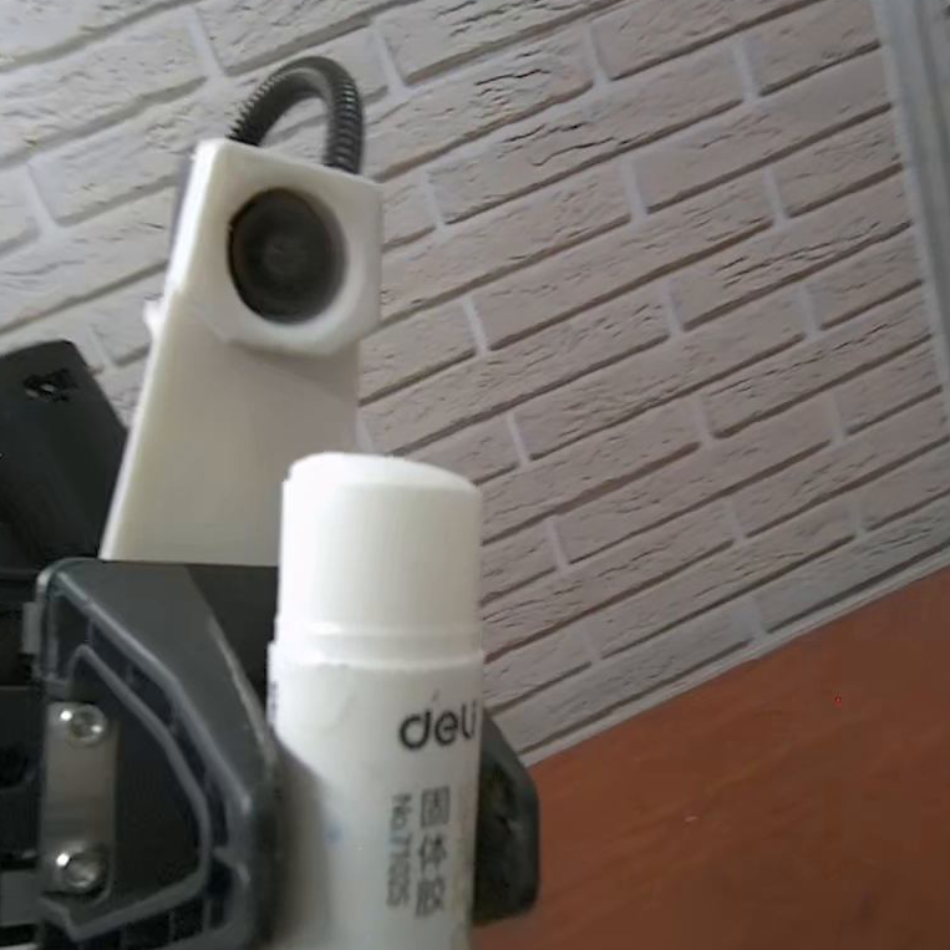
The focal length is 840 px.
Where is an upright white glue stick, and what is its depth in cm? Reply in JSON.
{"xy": [380, 568], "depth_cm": 8.6}
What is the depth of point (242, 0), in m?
0.58
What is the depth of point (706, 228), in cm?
68.7
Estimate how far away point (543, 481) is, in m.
0.71
